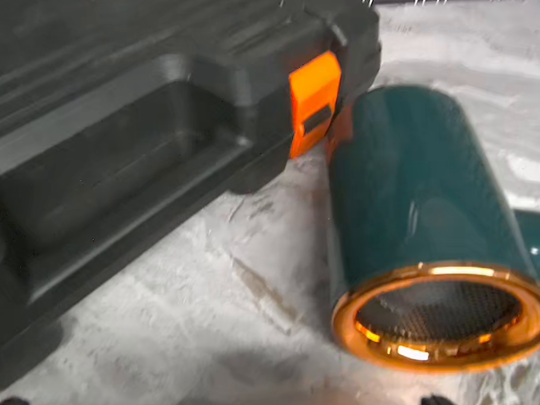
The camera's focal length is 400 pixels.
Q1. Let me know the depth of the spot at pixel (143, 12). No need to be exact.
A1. 0.23 meters.

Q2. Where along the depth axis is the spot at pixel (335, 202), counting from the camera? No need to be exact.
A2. 0.19 meters.

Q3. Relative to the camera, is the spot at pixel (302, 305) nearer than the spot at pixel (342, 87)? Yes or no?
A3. Yes.

